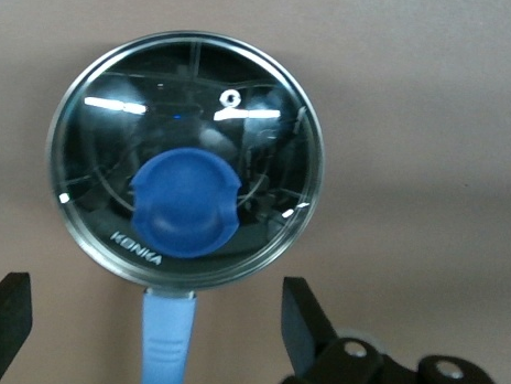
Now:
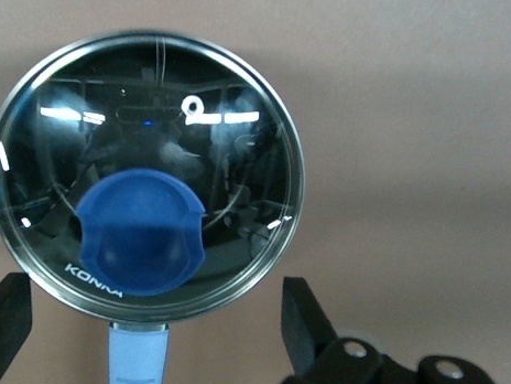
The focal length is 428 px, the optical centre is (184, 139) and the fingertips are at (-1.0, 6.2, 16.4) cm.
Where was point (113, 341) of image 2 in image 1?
[147, 306]
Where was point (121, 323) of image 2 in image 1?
[156, 289]
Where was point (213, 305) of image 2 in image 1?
[237, 275]
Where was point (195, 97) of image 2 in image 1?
[233, 90]
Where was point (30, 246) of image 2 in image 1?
[80, 217]
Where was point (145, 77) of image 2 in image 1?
[181, 73]
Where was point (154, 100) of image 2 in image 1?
[188, 94]
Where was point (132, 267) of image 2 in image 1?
[176, 232]
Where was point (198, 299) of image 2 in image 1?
[225, 270]
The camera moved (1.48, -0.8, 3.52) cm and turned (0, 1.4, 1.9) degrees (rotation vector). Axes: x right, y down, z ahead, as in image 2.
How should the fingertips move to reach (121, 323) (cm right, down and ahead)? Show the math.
Match in image 1: (156, 289)
Lens distortion: small
Corrected for the turn = (156, 289) rotated by (0, -1.4, -1.9) degrees = (150, 290)
Parallax in y = 290 - 323 = -33 px
Pixels from centre = 290 - 139 = 151 px
Depth = (focal length * move down - pixels from centre * move ahead) / parallax = (428 * (-0.8) - 151 * 3.52) / (-33) = (-342.4 - 531.52) / (-33) = -873.92 / (-33) = 26.5 cm
Right of the camera = (x - centre x) * depth / focal length = (121 - 184) * 26.5 / 428 = -3.9 cm
Down from the camera = (y - centre y) * depth / focal length = (323 - 139) * 26.5 / 428 = 11.4 cm
From the fingertips = (right, down, depth) - fingertips = (-3.9, 11.4, 26.5) - (-1.0, 6.2, 16.4) = (-2.9, 5.2, 10.1) cm
Would the fingertips close on that exact spot? no
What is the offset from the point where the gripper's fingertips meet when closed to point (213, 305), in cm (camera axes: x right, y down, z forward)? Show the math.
Match in image 1: (237, 275)
Lens distortion: small
Corrected for the turn = (237, 275) rotated by (0, -1.4, -1.9) degrees = (231, 273)
Parallax in y = 273 - 305 = -32 px
Pixels from centre = 273 - 139 = 134 px
Depth = (focal length * move down - pixels from centre * move ahead) / parallax = (428 * (-0.8) - 134 * 3.52) / (-32) = (-342.4 - 471.68) / (-32) = -814.08 / (-32) = 25.4 cm
Right of the camera = (x - centre x) * depth / focal length = (213 - 184) * 25.4 / 428 = 1.7 cm
Down from the camera = (y - centre y) * depth / focal length = (305 - 139) * 25.4 / 428 = 9.9 cm
From the fingertips = (right, down, depth) - fingertips = (1.7, 9.9, 25.4) - (-1.0, 6.2, 16.4) = (2.7, 3.7, 9.0) cm
Would the fingertips close on that exact spot? no
